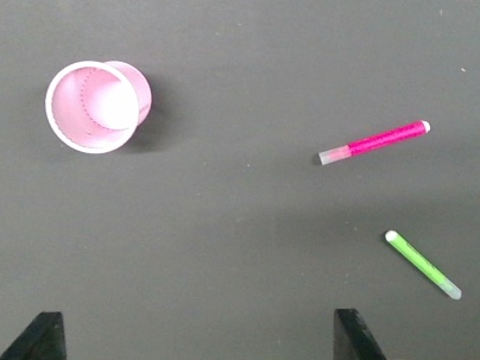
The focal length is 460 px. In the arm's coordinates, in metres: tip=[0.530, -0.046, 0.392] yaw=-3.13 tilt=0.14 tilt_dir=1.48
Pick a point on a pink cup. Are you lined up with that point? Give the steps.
Pink cup: at (96, 101)
Going straight down, the gripper lands at: (226, 143)
Gap right in the picture ~ -0.150 m
Gap up in the picture ~ 0.054 m
Picture right, in the arm's axes = (cos(yaw), sin(yaw)) = (cos(-3.13), sin(-3.13)) = (-1.000, -0.012)
Picture up, in the arm's axes = (-sin(yaw), cos(yaw)) = (0.012, -1.000)
Move = gap right * picture right + gap up * picture up = -0.150 * (-1.000, -0.012) + 0.054 * (0.012, -1.000) = (0.151, -0.052) m
Goal = tip + move = (0.530, -0.046) + (0.151, -0.052) = (0.681, -0.098) m
Distance to move = sqrt(0.151**2 + (-0.052)**2) = 0.160 m
Lined up (within 0.02 m)? 0.160 >= 0.02, so no
